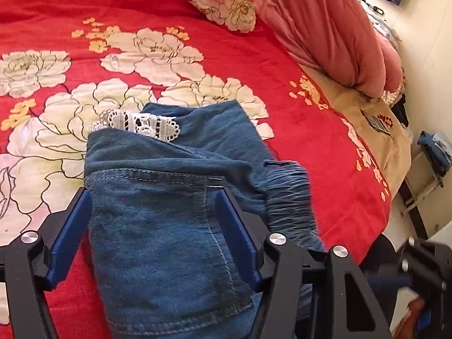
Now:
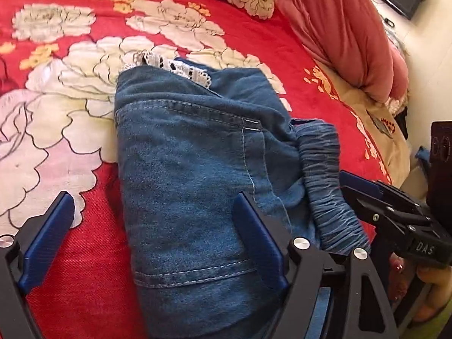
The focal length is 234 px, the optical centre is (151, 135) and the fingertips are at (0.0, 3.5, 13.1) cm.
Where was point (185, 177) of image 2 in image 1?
[143, 244]
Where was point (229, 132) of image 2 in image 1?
[190, 193]
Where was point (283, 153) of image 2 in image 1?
[248, 208]
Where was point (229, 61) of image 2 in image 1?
[207, 92]
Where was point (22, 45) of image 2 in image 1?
[2, 101]
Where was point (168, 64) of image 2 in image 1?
[133, 121]
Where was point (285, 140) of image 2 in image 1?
[253, 192]
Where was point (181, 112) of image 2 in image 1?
[141, 180]
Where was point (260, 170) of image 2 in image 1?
[223, 227]
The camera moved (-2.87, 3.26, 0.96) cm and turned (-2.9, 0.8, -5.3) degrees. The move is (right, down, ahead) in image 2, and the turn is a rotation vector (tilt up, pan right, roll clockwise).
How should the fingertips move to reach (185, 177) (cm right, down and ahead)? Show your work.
In image 1: (143, 244)
Lens distortion: small
Corrected for the turn = (143, 244) rotated by (2.9, -0.8, 5.3) degrees = (131, 229)
Parallax in x = 131 - 185 = -54 px
Pixels from centre = 131 - 151 = -20 px
Depth = (focal length × move right - pixels from centre × move ahead) / parallax = (234 × (-2.87) - (-20) × 0.96) / (-54) = (-671.58 - (-19.2)) / (-54) = -652.38 / (-54) = 12.1 cm
Right of the camera = (x - centre x) × depth / focal length = (185 - 151) × 12.1 / 234 = 1.8 cm
Down from the camera = (y - centre y) × depth / focal length = (177 - 135) × 12.1 / 234 = 2.2 cm
Offset = (right, down, depth) - fingertips = (1.8, 2.2, 12.1) - (0.0, 3.5, 13.1) = (1.8, -1.3, -1.0) cm
If I closed now, would that point be between the fingertips? maybe
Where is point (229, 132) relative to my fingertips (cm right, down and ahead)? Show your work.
In image 1: (190, 193)
Lens distortion: small
Corrected for the turn = (190, 193) rotated by (2.9, -0.8, 5.3) degrees = (181, 184)
Parallax in y = 184 - 132 = 52 px
Pixels from centre = 184 - 135 = 49 px
Depth = (focal length × move down - pixels from centre × move ahead) / parallax = (234 × 3.26 - 49 × 0.96) / 52 = (762.84 - 47.04) / 52 = 715.8 / 52 = 13.8 cm
Right of the camera ≈ 4.8 cm
Down from the camera ≈ -0.2 cm
Offset = (right, down, depth) - fingertips = (4.8, -0.2, 13.8) - (0.0, 3.5, 13.1) = (4.8, -3.7, 0.7) cm
If I closed now, would that point be between the fingertips? no
